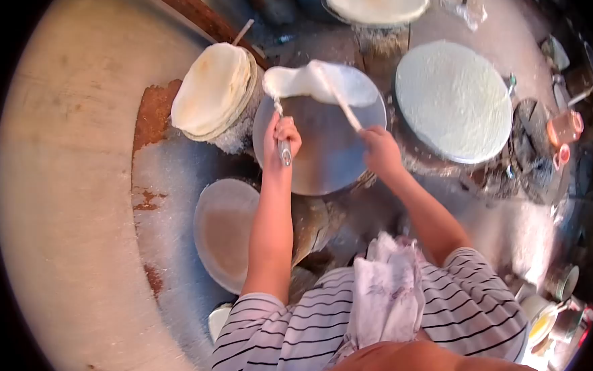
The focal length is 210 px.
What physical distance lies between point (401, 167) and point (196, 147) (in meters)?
0.976

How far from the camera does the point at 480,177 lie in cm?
74.2

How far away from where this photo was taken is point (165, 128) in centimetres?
81.5

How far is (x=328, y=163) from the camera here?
0.516 metres

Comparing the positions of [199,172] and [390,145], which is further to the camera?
[199,172]

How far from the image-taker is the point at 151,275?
66.7 cm

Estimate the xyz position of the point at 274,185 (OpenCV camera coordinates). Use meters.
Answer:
(-0.042, 0.000, 0.392)

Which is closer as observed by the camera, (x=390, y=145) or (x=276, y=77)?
(x=390, y=145)

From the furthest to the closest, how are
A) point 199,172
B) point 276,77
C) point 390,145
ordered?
point 199,172 → point 276,77 → point 390,145

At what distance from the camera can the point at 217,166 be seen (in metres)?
1.129

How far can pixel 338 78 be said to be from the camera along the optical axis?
1.588 feet

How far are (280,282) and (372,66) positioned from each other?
92.6 cm

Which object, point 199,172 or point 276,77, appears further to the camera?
point 199,172

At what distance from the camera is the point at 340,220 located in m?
0.986

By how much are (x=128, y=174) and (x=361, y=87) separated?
930 mm

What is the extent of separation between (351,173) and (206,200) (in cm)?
46.8

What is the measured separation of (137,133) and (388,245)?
98.3 cm

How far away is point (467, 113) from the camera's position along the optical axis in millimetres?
377

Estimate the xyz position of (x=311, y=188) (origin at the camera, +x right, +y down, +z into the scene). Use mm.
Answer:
(38, 8, 538)

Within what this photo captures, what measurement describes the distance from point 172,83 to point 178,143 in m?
0.302

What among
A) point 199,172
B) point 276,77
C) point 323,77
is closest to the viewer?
point 323,77

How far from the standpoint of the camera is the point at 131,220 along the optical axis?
659mm

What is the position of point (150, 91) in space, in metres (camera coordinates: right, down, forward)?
(-0.653, -0.408, 0.674)
